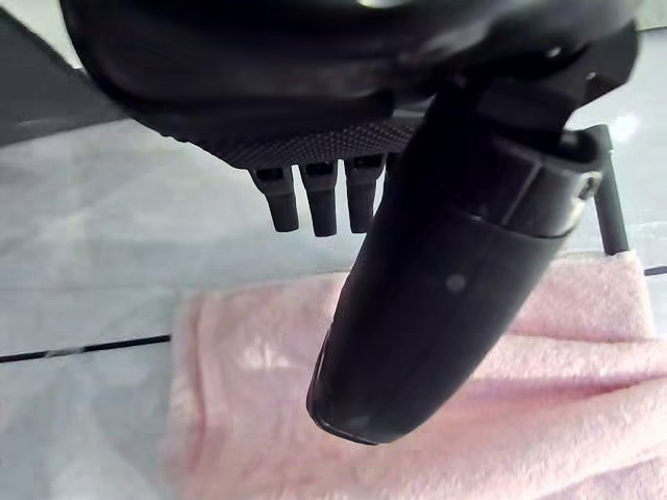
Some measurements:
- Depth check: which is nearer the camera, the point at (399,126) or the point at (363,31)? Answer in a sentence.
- Depth-wise, of the point at (399,126) and the point at (363,31), the nearer is the point at (363,31).
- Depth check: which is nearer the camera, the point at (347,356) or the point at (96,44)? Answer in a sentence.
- Depth-wise, of the point at (347,356) and the point at (96,44), the nearer is the point at (96,44).
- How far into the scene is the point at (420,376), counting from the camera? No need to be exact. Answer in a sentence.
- The camera is separated from the point at (420,376) by 7 cm.
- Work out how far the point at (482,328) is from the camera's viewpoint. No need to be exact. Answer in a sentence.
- The distance between the lens and the point at (482,328) is 6 cm.
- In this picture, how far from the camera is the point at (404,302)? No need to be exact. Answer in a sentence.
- The point at (404,302) lies at roughly 6 cm from the camera.
